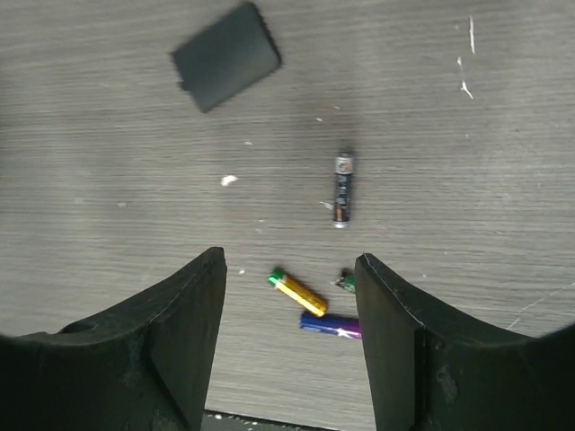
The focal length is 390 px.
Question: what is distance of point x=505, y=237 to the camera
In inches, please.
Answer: ~8.4 inches

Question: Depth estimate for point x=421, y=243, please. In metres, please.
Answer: ~0.227 metres

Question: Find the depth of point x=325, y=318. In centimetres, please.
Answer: ~25.4 centimetres

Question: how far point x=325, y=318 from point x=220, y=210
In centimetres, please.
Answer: ~9.8 centimetres

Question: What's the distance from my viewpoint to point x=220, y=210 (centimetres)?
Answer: ~25.3 centimetres

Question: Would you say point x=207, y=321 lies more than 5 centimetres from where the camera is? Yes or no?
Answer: Yes

